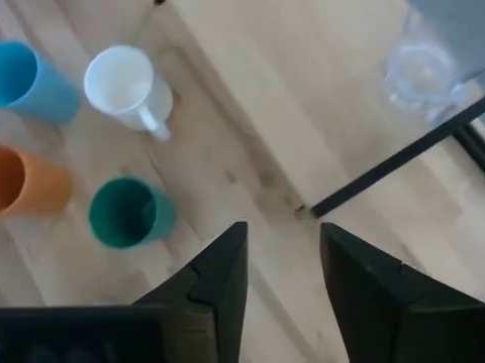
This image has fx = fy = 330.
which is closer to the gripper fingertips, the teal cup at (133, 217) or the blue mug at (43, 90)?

the teal cup

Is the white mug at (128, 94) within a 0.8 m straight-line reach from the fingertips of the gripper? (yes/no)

yes

